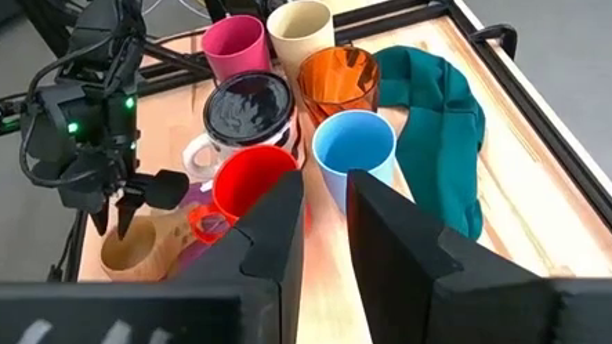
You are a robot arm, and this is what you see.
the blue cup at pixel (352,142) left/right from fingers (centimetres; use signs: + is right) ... 5.6
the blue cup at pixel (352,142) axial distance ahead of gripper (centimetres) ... 31.4
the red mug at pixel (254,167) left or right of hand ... left
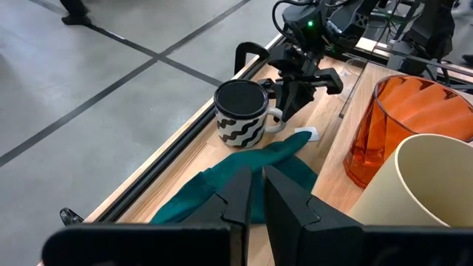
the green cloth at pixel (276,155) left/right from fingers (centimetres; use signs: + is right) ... 5.7
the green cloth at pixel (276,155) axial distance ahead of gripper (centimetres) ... 28.9
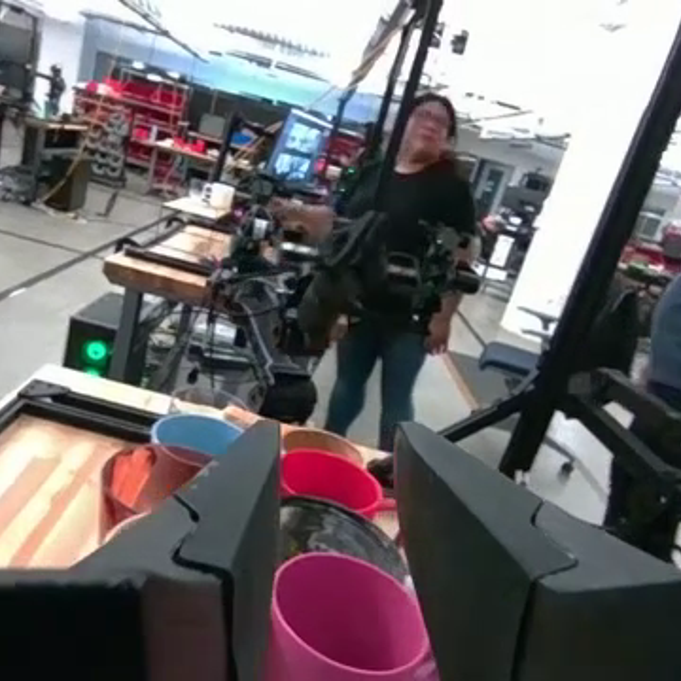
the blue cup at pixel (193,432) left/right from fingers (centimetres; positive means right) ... -8.7
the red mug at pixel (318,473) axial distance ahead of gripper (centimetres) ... 34.0
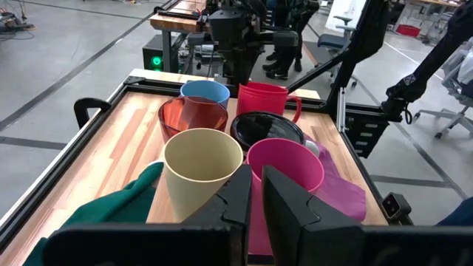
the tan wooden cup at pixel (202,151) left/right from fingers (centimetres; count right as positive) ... -5.0
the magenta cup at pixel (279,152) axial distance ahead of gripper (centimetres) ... 14.1
